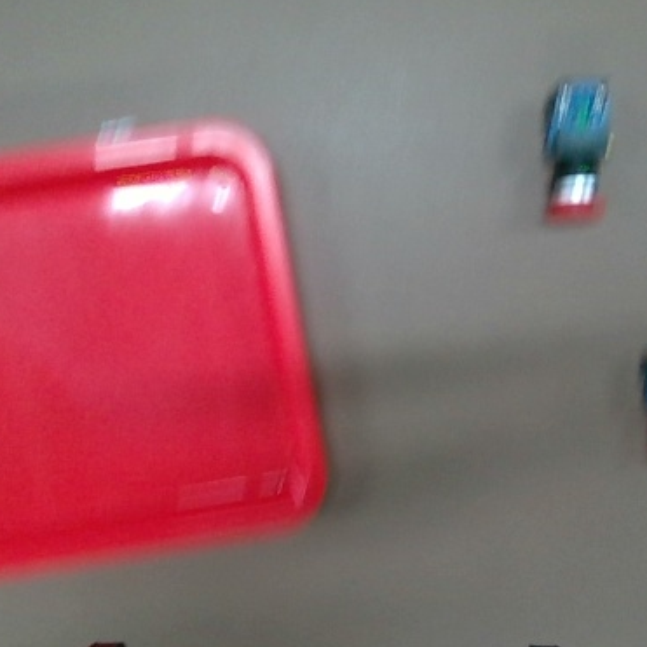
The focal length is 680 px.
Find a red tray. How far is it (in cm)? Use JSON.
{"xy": [53, 346], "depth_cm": 45.2}
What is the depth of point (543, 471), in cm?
50.1
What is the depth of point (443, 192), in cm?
44.6
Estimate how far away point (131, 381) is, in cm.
46.1
